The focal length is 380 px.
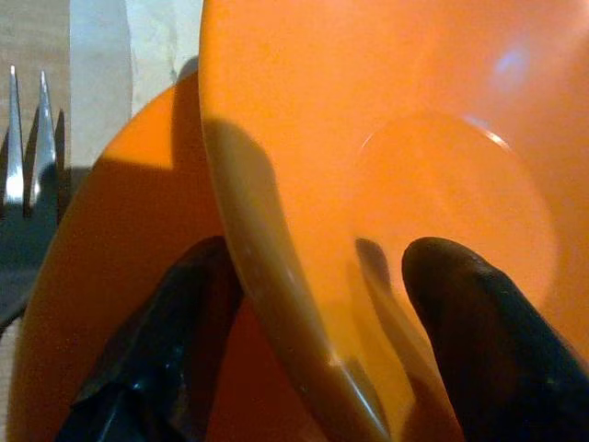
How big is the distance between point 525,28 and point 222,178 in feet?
0.492

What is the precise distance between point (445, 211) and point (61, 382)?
0.127 metres

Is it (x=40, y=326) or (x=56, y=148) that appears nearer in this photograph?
(x=40, y=326)

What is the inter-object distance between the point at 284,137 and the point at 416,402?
64mm

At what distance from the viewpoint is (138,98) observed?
147mm

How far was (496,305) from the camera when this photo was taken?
0.070 metres

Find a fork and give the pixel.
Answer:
[27, 157]

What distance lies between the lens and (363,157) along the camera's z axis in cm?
12.9

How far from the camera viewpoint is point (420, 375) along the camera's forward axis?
0.082 m

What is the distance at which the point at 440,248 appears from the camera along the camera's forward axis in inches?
3.71

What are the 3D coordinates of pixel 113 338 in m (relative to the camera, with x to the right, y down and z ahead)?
(-0.031, 0.020, 0.063)

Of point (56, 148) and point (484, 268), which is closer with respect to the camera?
point (484, 268)

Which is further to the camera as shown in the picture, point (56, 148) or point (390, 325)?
point (56, 148)

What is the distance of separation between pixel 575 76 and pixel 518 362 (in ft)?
0.483

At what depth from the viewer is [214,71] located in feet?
0.253

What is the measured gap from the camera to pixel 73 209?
0.311 feet

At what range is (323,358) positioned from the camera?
6.4 cm

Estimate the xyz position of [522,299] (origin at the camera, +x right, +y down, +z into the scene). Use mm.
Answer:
(42, 15, 70)
